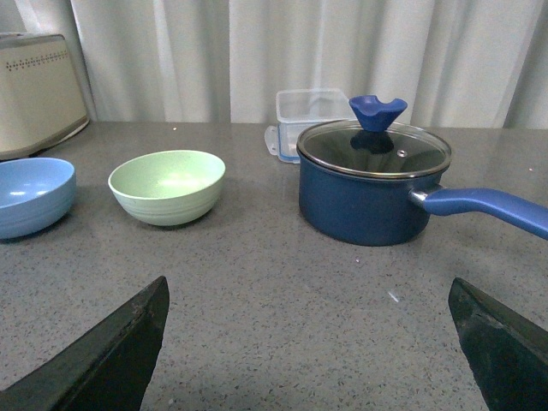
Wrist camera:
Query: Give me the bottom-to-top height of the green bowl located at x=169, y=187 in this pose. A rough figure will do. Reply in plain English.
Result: It's 6 centimeters tall.
